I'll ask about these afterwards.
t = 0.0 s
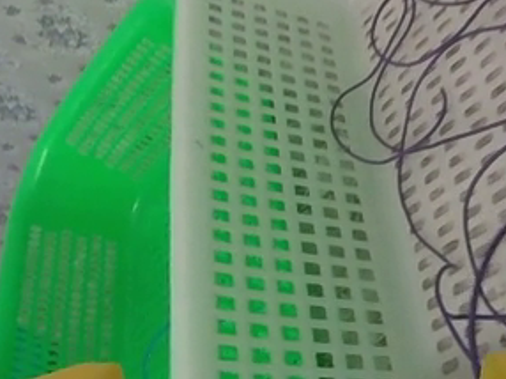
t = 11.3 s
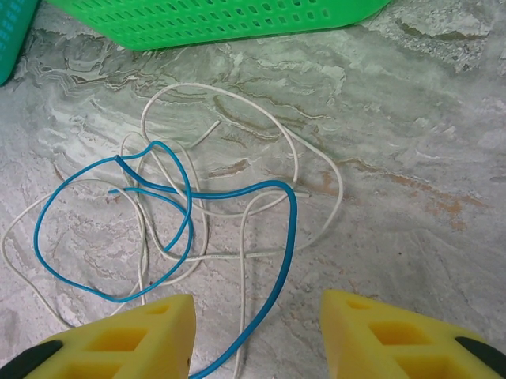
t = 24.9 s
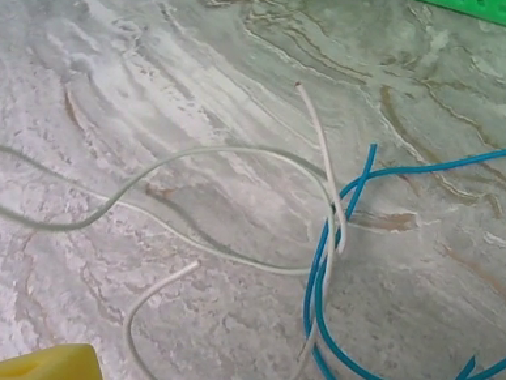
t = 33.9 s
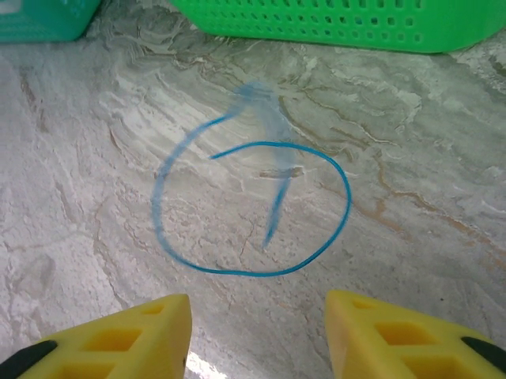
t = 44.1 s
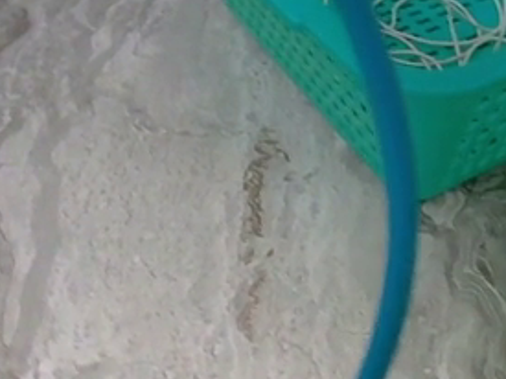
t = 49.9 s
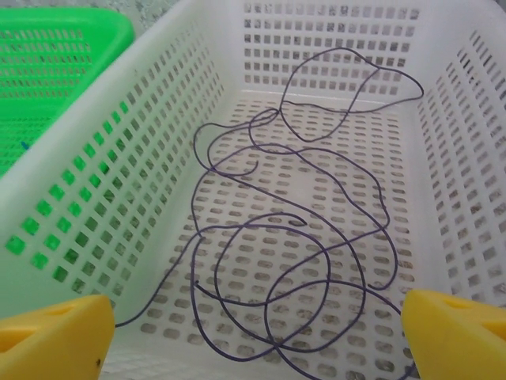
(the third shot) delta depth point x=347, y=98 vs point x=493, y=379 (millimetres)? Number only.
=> 47
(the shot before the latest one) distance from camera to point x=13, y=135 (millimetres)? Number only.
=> 390
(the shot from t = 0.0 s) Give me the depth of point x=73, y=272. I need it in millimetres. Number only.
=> 554
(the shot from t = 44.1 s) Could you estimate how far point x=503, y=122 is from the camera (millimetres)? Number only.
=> 297
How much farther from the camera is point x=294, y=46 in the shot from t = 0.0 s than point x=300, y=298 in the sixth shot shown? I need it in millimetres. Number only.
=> 192
